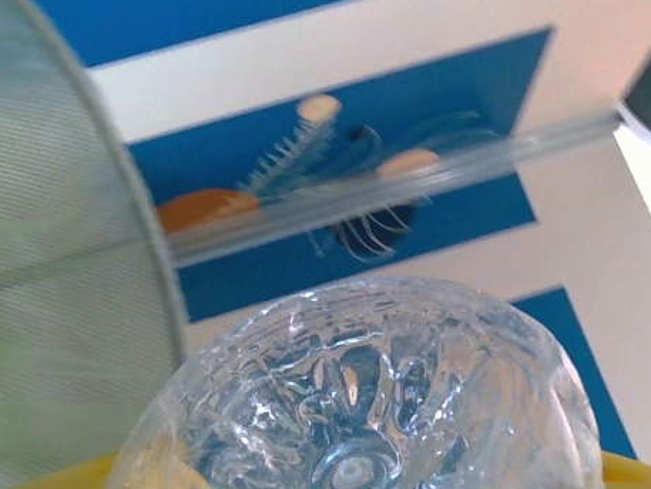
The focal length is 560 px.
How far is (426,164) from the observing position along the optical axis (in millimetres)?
909

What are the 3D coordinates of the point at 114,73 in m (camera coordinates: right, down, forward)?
(-0.205, -0.166, 0.565)

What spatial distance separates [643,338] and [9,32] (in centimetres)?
86.8

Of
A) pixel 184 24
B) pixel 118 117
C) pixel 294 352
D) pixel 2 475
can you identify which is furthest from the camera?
pixel 118 117

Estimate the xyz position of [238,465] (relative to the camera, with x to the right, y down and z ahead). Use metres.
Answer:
(-0.012, 0.031, 0.078)

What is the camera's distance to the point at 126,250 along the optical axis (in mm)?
374

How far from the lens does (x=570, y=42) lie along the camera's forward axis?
71.8 centimetres

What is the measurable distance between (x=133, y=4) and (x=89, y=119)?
0.675 ft

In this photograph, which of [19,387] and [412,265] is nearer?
[19,387]

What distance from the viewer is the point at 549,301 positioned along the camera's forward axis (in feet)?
2.79

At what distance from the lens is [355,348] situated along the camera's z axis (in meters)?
0.09

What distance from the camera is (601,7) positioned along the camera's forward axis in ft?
2.21

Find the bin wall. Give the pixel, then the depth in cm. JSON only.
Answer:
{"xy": [20, 281], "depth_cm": 36.6}

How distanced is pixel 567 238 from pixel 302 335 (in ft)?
2.90

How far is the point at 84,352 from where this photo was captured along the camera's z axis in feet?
1.17

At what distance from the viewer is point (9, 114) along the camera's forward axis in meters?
0.33

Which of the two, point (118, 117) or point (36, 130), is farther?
point (118, 117)

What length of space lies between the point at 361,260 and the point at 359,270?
0.055 ft
